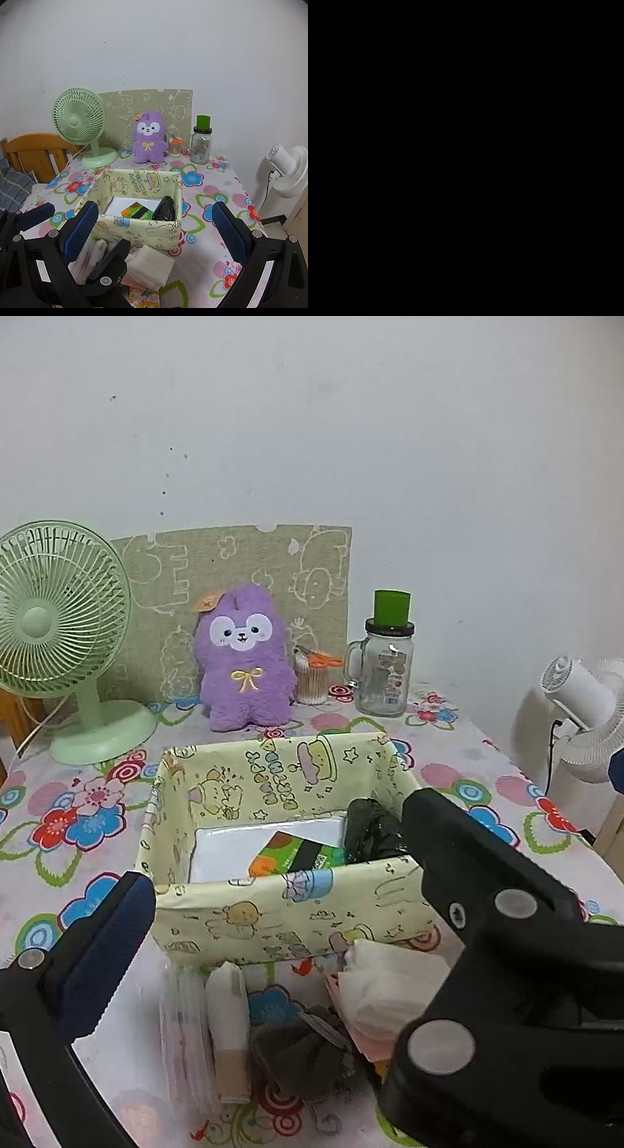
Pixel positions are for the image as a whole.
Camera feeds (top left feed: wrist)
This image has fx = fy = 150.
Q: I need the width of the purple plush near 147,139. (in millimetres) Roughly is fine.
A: 129 mm
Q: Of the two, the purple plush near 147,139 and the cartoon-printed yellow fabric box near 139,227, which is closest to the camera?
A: The cartoon-printed yellow fabric box
